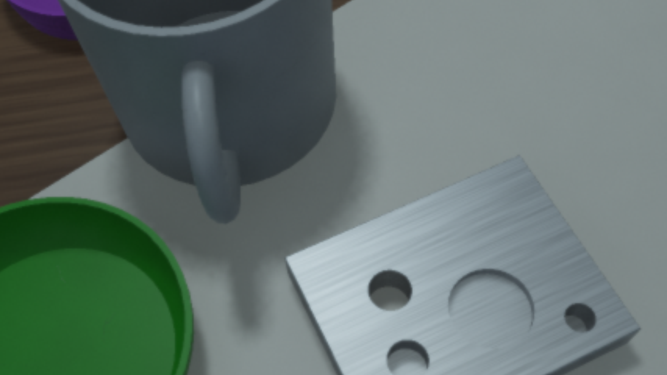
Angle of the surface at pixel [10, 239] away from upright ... 26°
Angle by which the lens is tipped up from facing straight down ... 31°
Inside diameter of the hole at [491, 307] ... 1 inch
